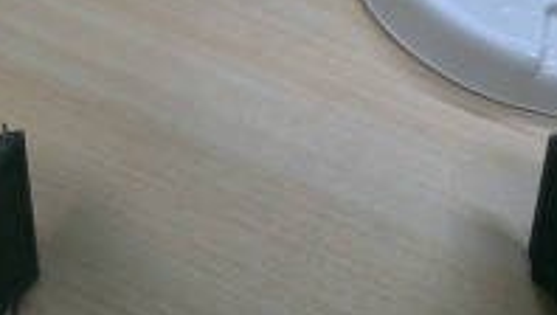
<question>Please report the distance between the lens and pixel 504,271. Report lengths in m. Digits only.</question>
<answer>0.105</answer>
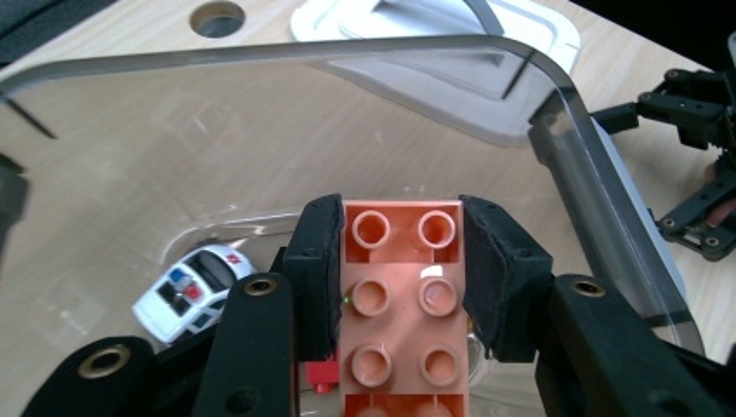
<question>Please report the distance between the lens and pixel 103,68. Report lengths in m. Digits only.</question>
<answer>0.149</answer>
